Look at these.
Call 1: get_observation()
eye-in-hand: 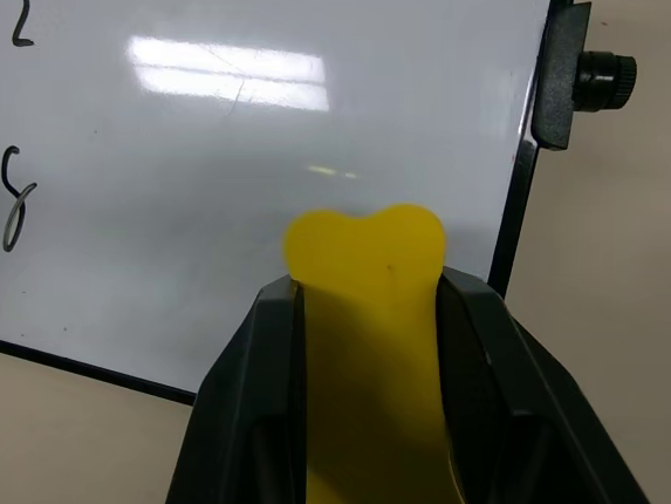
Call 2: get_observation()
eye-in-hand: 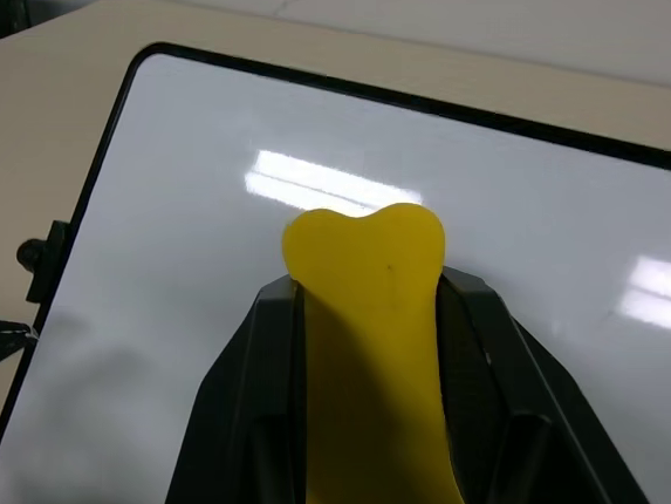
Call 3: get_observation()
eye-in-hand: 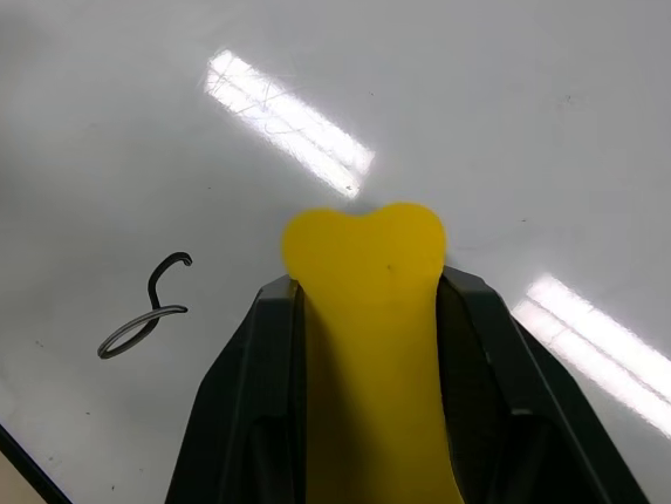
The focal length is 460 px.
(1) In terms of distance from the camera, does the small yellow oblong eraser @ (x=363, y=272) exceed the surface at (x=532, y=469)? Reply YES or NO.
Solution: YES
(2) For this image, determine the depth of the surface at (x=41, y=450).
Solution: 12.2 centimetres
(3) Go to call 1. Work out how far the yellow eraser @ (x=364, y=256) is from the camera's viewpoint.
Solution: 9.1 centimetres
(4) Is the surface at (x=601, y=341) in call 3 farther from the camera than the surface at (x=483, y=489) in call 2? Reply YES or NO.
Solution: YES
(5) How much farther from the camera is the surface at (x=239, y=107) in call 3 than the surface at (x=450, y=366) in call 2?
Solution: 5.6 centimetres
